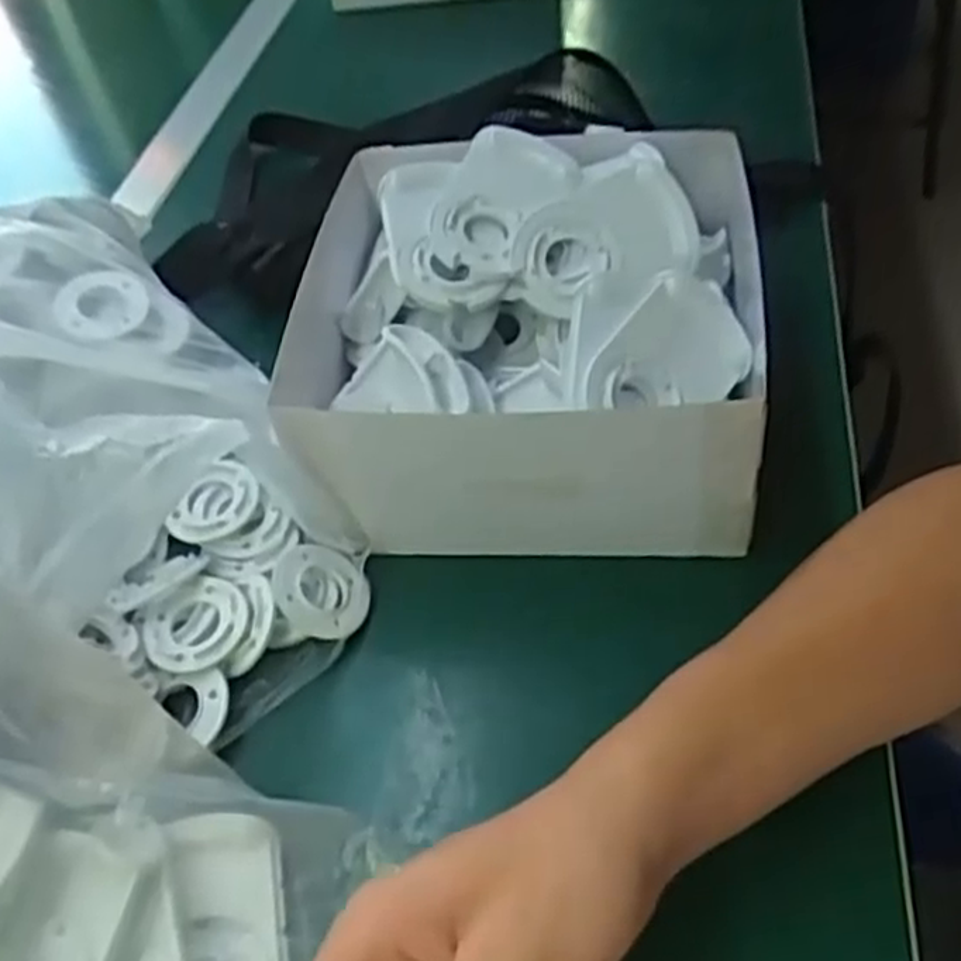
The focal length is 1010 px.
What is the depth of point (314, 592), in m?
0.431
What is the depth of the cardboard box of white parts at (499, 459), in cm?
47.9
